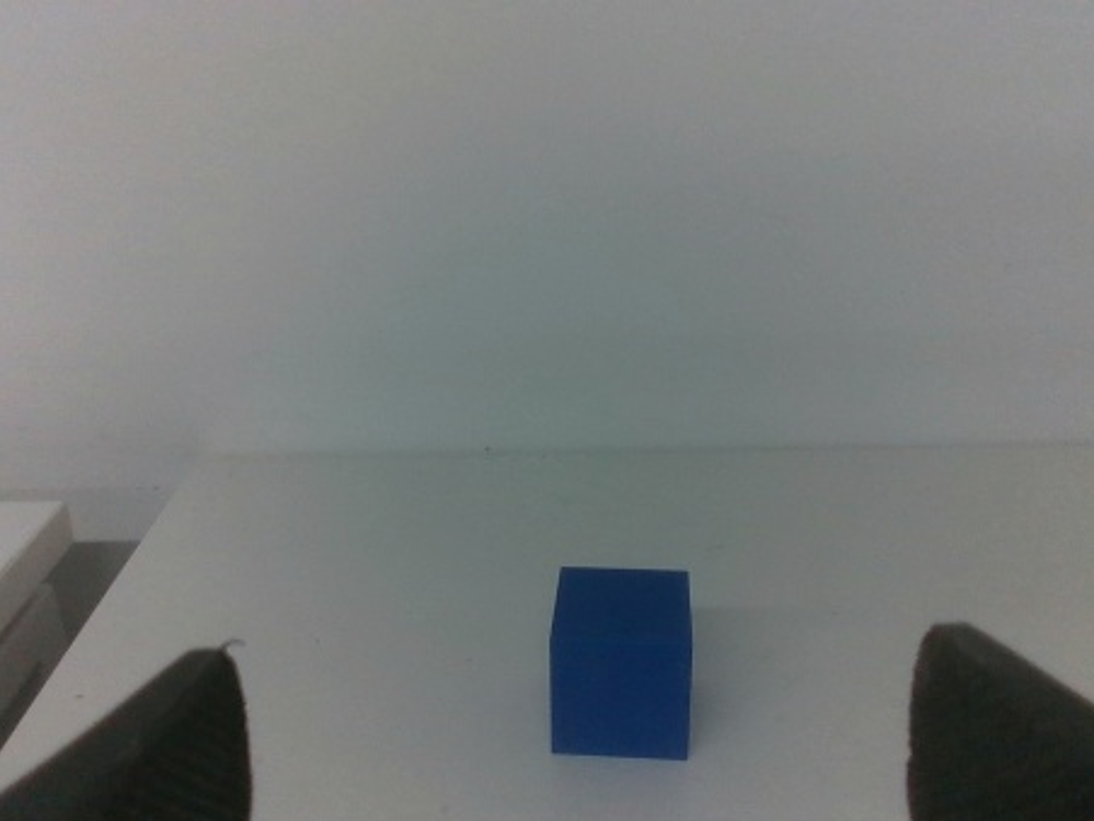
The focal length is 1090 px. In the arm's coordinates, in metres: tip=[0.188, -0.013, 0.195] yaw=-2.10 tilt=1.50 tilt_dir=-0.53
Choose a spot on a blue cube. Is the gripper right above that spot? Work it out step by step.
Blue cube: pixel (620, 664)
Going straight down, the gripper lands: below the image
Offset right in the image ≈ 0.028 m
Offset up in the image ≈ 0.218 m
Image right, in the arm's axes = (cos(yaw), sin(yaw)) = (cos(-2.10), sin(-2.10)) = (-0.505, -0.863)
Image up, in the arm's axes = (-sin(yaw), cos(yaw)) = (0.863, -0.505)
Move = offset right × image right + offset up × image up = 0.028 × (-0.505, -0.863) + 0.218 × (0.863, -0.505) = (0.174, -0.134) m
New position = tip + move = (0.188, -0.013) + (0.174, -0.134) = (0.362, -0.147) m
Distance to move = √(0.174² + (-0.134)²) = 0.220 m
Lined up (within 0.02 m)? 0.220 ≥ 0.02, so no
